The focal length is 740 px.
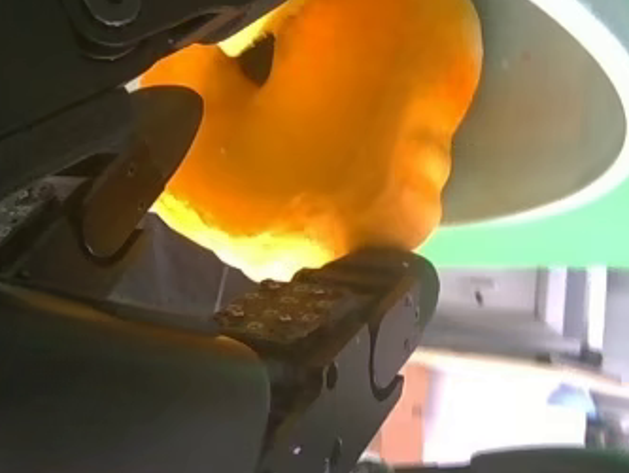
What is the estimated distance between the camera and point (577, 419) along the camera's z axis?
231.1 centimetres

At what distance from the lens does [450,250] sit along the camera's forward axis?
718 mm

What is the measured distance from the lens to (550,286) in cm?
212.7

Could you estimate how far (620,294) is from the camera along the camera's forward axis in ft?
7.245

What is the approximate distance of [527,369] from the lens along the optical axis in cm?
203.3

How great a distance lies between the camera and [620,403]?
2.288 meters

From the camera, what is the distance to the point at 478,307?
2230mm

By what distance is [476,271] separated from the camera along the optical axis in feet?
7.333
